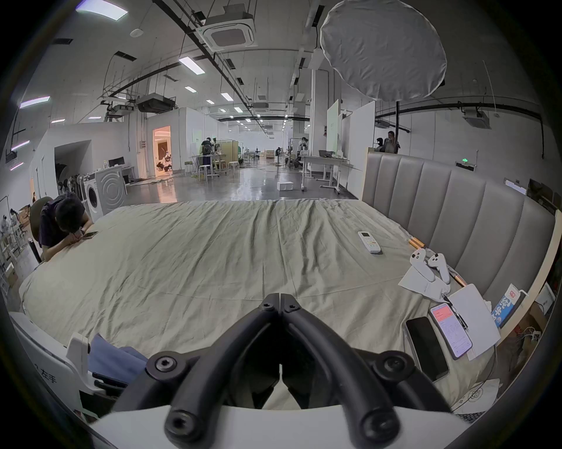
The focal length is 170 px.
[request] Am I right that the point at x=272, y=168 is closer to the camera than the point at x=320, y=98, or not?
a: Yes
b: No
[reply] b
[request] What depth would a depth sensor at the camera report for the point at x=246, y=117?
a: 1.36 m
b: 13.23 m
c: 6.20 m
d: 2.90 m
[reply] c
[request] i need the depth for the point at x=194, y=203
a: 0.98 m
b: 0.29 m
c: 0.53 m
[reply] a
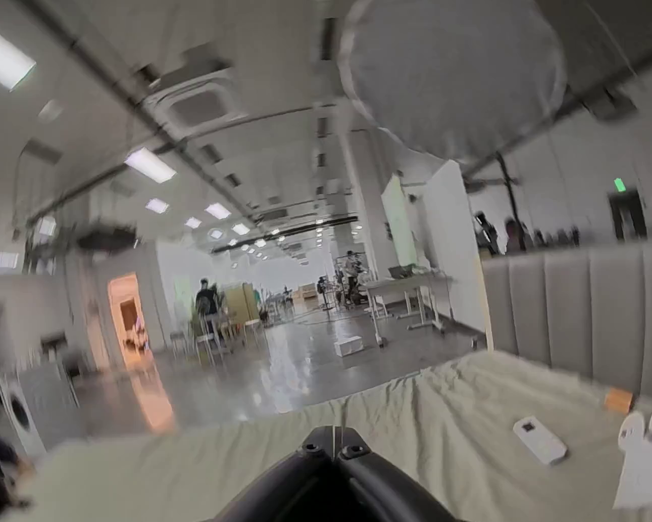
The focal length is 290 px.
[request] Am I right that the point at x=578, y=413 is closer to the camera than the point at x=205, y=362, or not?
a: No
b: Yes
[reply] b
[request] What depth would a depth sensor at the camera report for the point at x=106, y=461?
a: 0.66 m
b: 0.46 m
[reply] a
[request] i need the depth for the point at x=162, y=102
a: 1.49 m
b: 2.71 m
[reply] b
